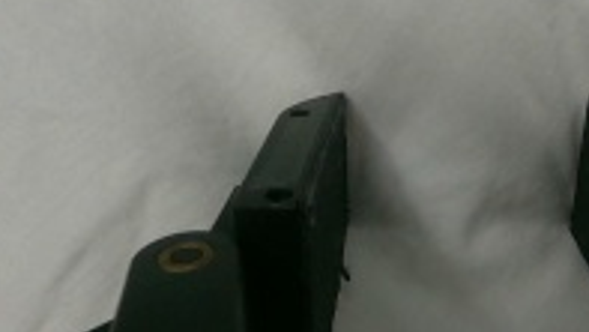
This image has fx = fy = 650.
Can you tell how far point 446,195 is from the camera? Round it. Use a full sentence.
Looking through the camera, point 446,195 is about 12 centimetres away.

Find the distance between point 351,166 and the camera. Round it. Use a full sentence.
In this image, the depth of point 351,166 is roughly 13 centimetres.

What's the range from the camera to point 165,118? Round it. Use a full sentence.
Point 165,118 is at a depth of 16 centimetres.

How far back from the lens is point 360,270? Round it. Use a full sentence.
The camera is separated from point 360,270 by 13 centimetres.

